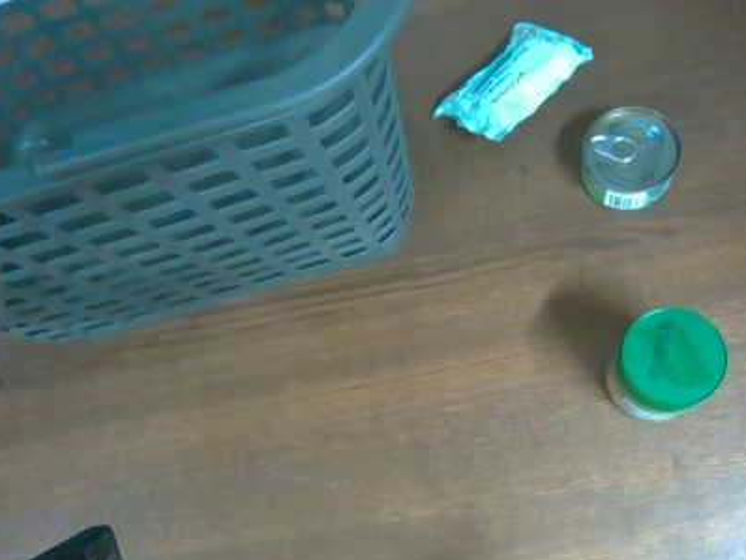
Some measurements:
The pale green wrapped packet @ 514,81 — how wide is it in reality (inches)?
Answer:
2.2 inches
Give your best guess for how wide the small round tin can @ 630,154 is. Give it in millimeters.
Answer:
74 millimeters
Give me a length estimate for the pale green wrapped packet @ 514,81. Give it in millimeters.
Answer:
115 millimeters
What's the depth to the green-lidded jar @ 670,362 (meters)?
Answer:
0.385 meters
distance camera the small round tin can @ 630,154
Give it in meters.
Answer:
0.478 meters
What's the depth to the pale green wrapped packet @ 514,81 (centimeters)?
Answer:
50.2 centimeters
